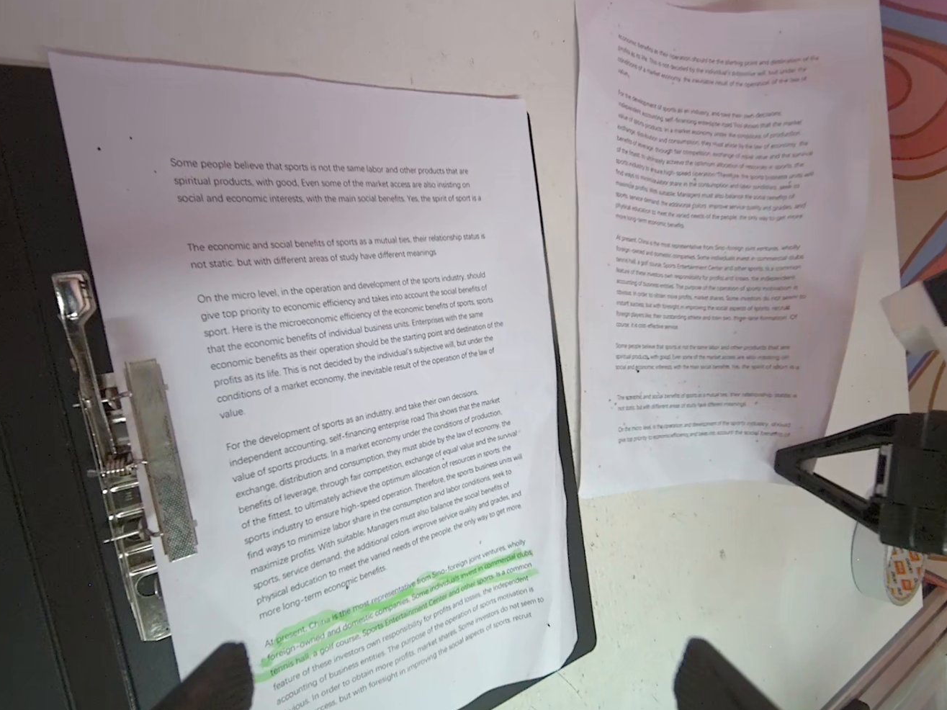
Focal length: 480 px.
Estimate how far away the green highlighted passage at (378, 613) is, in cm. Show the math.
True span ≈ 14.5 cm
Edges: (262, 659), (531, 553)
Apparent span = √((531 − 262)² + (659 − 553)²) = 289 px
Distance from the camera = focal length × true span / apparent span = 480 × 14.5 / 289 = 24.1 cm
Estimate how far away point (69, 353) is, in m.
0.181
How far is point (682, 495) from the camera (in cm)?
34.1
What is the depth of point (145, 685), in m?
0.195
